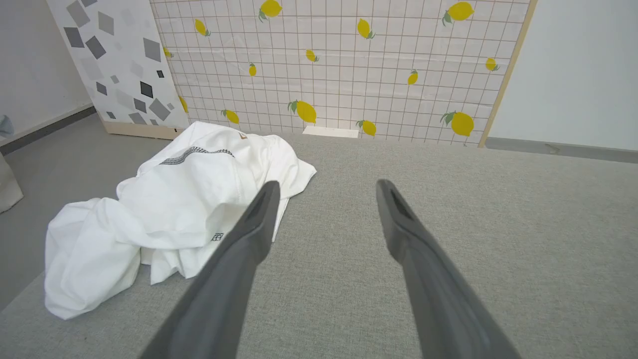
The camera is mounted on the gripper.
Check whether the distance from the camera to the garment located at <175, 209> exceeds 60 centimetres. Reply YES or NO.

NO.

Identify the one closer to the camera: the spot at pixel <138, 277> or the spot at pixel <496, 100>.

The spot at pixel <138, 277>.

Which one's nearer, the spot at pixel <110, 290> or the spot at pixel <94, 147>?

The spot at pixel <110, 290>.

Measure how far the spot at pixel <138, 277> and the garment located at <175, 209> are from each other. I need it in centimetres.

8.0 centimetres.

distance camera the spot at pixel <304, 185>
I need it in centimetres.

33.0 centimetres.

